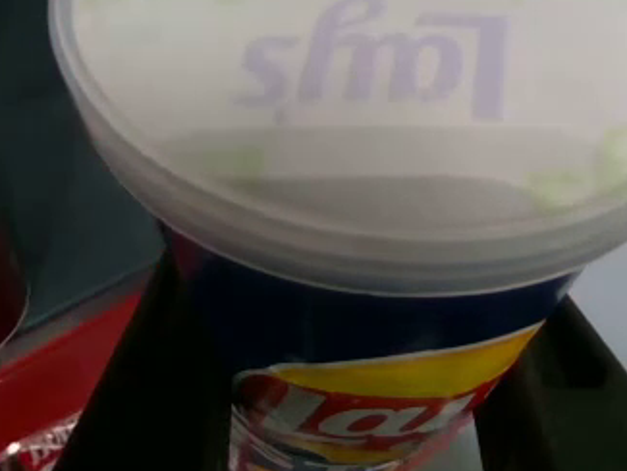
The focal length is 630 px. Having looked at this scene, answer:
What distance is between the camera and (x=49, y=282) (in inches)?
10.67

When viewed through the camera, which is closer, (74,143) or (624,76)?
(624,76)

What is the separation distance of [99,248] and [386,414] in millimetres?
233

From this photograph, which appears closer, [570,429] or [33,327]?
[570,429]

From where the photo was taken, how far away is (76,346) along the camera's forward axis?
260 millimetres

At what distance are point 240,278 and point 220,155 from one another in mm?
13

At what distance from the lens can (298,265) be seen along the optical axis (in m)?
0.054

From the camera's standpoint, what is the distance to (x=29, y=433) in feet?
0.862

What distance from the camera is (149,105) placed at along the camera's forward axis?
0.055 m

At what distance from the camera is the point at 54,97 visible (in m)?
0.346

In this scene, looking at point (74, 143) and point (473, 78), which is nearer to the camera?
point (473, 78)

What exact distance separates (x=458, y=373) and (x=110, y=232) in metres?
0.247

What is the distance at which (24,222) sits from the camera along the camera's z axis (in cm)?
29.1

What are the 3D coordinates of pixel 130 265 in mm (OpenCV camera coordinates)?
(-81, 14, 281)

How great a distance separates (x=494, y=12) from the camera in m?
0.061

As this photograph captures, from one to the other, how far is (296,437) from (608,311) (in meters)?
1.414

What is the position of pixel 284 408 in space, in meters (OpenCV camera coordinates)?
(-0.004, 0.022, 0.081)
